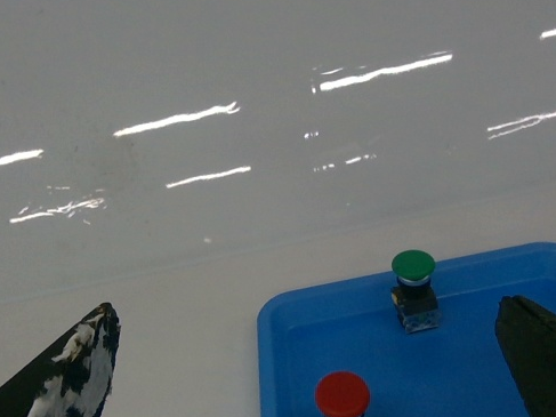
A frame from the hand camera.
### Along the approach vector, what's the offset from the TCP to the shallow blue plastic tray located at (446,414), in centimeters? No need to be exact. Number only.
15

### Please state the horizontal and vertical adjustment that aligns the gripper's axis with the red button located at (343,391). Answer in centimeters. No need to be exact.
right by 4 and down by 20

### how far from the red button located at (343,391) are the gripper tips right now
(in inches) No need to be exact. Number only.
10

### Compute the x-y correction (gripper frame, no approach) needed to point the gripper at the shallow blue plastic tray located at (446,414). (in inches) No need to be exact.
right by 5 and down by 10

